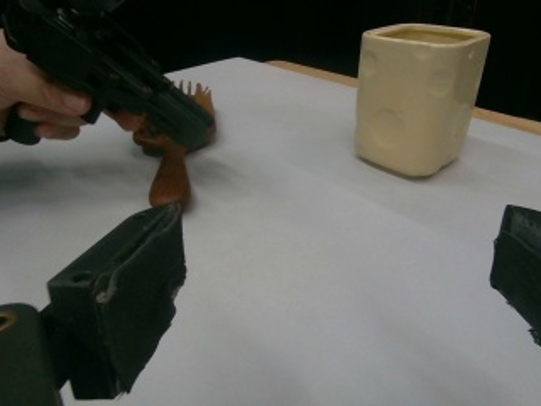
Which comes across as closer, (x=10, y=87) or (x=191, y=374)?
(x=191, y=374)

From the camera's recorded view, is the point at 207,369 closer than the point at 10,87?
Yes

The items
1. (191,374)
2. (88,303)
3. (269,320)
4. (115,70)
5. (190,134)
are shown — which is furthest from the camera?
(190,134)

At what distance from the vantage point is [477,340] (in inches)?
6.93

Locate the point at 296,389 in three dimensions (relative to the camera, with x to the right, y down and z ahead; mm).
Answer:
(12, 84, 164)

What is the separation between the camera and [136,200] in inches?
11.89

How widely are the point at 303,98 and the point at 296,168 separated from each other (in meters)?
0.189

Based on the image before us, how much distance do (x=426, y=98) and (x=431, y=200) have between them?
7.7cm

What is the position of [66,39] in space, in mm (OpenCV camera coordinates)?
(-123, -99, 232)

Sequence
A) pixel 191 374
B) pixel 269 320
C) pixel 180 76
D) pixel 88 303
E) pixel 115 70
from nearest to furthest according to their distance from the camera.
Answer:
pixel 88 303, pixel 191 374, pixel 269 320, pixel 115 70, pixel 180 76

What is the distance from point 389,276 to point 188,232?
140mm

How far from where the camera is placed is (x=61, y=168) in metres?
0.355

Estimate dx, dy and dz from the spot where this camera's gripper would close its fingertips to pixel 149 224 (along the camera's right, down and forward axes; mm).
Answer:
(-45, -4, -25)

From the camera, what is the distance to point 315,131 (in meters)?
0.399

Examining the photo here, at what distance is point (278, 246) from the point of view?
0.246m

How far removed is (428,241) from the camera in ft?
0.787

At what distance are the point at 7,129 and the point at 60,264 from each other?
113 mm

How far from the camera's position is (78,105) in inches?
10.09

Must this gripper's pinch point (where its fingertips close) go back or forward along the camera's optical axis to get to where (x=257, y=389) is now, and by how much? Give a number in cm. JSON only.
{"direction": "forward", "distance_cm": 5.5}

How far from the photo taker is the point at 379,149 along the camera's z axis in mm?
309

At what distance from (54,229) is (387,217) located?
242 millimetres

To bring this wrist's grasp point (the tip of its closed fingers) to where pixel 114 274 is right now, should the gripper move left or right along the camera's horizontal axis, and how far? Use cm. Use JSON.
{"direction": "left", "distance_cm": 4.7}

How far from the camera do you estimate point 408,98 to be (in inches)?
10.58

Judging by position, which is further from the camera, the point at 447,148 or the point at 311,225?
the point at 447,148

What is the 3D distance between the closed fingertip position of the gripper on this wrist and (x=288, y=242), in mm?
137

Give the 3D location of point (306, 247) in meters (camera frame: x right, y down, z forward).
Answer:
(0.024, 0.030, 0.242)

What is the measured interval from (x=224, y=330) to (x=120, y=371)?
12.7 centimetres
